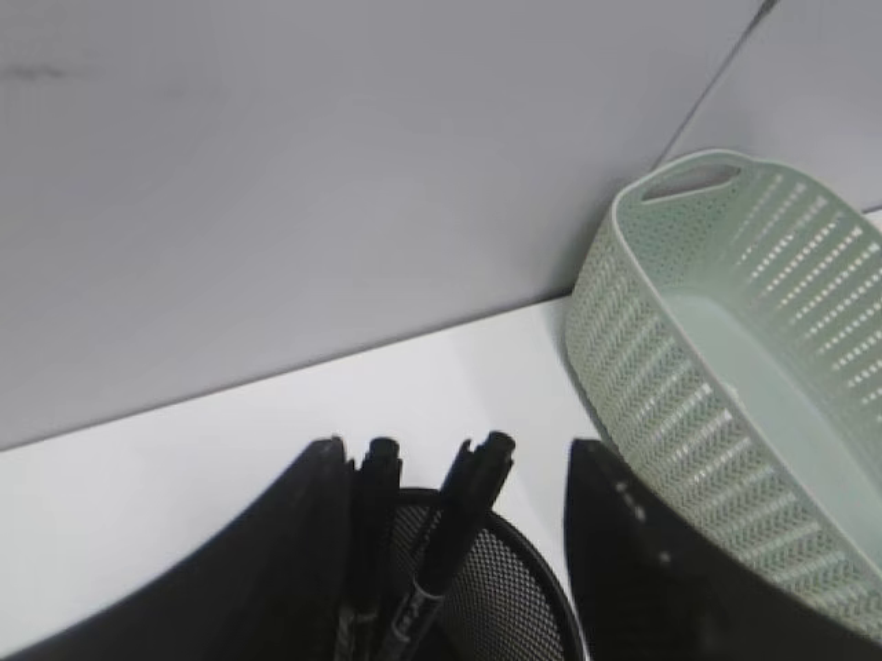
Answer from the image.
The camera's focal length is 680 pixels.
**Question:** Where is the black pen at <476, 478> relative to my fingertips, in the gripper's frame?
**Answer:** right 0.2 in; down 1.1 in; forward 1.6 in

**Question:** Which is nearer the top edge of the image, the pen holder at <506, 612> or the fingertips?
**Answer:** the fingertips

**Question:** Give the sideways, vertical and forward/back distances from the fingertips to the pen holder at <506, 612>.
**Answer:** right 0.6 in; down 2.7 in; forward 1.6 in

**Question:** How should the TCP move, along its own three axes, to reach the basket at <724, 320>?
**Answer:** right 6.3 in; down 3.0 in; forward 10.5 in

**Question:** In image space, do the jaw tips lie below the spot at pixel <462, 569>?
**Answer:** no

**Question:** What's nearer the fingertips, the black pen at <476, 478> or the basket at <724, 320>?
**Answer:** the black pen

